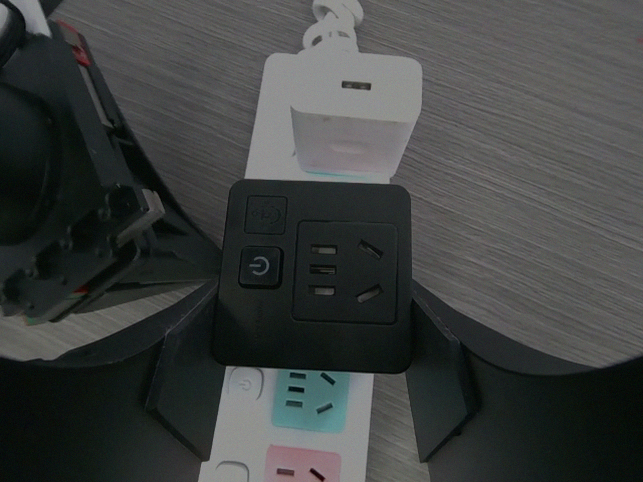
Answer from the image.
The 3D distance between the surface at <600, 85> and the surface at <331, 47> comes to 7.2 in.
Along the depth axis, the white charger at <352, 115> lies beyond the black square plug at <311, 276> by 1.6 in.
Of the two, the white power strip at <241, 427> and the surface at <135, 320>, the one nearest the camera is the white power strip at <241, 427>.
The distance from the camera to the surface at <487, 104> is 10.1 in.
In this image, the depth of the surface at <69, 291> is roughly 5.4 in.
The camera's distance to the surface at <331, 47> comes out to 9.2 in.
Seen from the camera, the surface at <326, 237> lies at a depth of 4.7 in.
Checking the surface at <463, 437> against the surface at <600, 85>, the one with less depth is the surface at <463, 437>.
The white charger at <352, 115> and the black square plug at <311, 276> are 2.9 in apart.
